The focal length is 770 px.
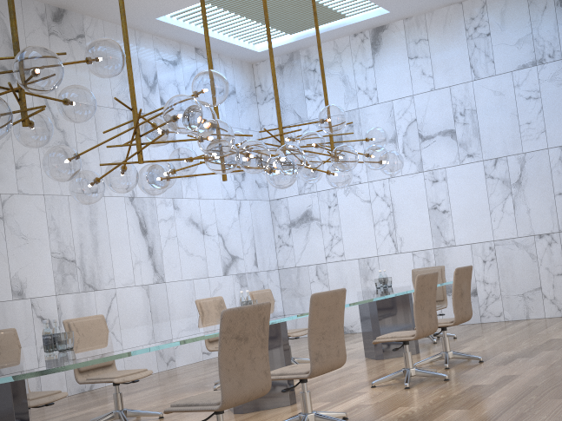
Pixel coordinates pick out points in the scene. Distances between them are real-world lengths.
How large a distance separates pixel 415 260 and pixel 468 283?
448cm

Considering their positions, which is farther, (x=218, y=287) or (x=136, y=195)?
(x=218, y=287)

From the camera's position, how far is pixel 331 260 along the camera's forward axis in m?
13.2

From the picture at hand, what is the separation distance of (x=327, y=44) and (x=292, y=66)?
78 cm

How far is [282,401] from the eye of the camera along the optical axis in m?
6.67

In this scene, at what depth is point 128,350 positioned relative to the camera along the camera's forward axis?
14.3 feet

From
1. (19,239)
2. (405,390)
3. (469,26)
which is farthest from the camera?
(469,26)

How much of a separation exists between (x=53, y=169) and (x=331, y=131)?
2.70m

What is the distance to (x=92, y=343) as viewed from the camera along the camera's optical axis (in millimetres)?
5539

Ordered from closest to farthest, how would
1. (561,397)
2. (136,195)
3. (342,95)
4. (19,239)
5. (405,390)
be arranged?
(561,397)
(405,390)
(19,239)
(136,195)
(342,95)

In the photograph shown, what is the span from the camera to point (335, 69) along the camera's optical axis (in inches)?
520

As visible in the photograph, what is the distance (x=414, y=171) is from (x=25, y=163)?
5959 mm

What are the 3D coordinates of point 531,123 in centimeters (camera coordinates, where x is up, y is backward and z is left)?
(130, -1138, -374)

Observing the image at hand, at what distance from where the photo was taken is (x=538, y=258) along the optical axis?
11303 millimetres

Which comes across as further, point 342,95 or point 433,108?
point 342,95

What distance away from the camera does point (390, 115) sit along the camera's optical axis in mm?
12638

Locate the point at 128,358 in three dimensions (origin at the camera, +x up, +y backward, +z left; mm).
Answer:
(-1995, -10450, 2058)

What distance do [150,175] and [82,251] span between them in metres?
3.80

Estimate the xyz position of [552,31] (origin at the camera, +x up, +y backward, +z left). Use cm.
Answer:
(263, -1122, -399)

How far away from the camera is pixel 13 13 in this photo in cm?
528

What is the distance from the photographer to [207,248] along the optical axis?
12227mm

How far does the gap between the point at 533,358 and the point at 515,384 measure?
1448 mm

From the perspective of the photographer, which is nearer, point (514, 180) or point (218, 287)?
point (514, 180)
